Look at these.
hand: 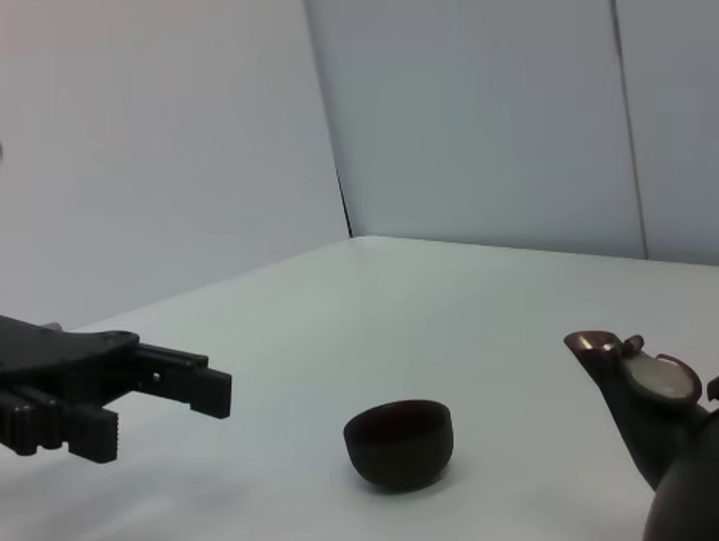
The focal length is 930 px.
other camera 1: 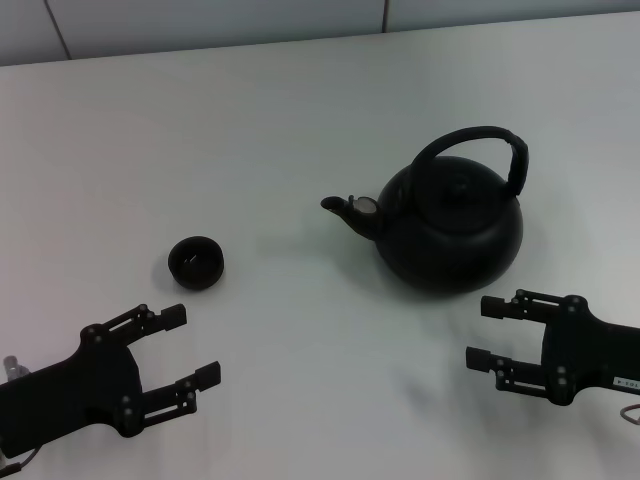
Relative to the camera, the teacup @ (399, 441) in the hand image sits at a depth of forty-two centimetres.
